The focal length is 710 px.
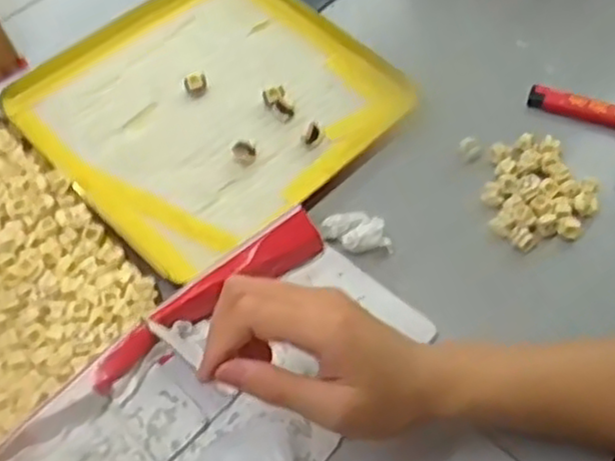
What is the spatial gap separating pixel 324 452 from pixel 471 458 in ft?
0.275

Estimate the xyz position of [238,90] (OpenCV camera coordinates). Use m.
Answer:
(-0.052, -0.109, 0.556)

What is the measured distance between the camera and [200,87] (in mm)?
558

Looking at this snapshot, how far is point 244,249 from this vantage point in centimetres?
46.0

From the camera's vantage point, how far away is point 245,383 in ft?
1.103

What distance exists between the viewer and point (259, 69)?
1.839 ft

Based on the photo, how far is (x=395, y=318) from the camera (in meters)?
0.445

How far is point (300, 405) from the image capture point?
0.335 meters

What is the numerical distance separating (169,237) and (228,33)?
19.0 cm

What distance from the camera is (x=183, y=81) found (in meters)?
0.559

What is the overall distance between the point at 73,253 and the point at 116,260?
1.20 inches

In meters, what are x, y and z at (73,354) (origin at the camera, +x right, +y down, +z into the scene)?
(-0.139, 0.074, 0.435)

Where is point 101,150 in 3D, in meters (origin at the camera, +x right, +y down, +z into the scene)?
(-0.150, -0.058, 0.533)

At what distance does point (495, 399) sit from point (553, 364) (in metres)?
0.036

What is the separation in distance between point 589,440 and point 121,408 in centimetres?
26.8

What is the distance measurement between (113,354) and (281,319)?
0.139 meters

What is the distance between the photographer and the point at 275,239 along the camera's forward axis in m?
0.460

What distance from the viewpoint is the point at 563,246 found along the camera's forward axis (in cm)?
46.2
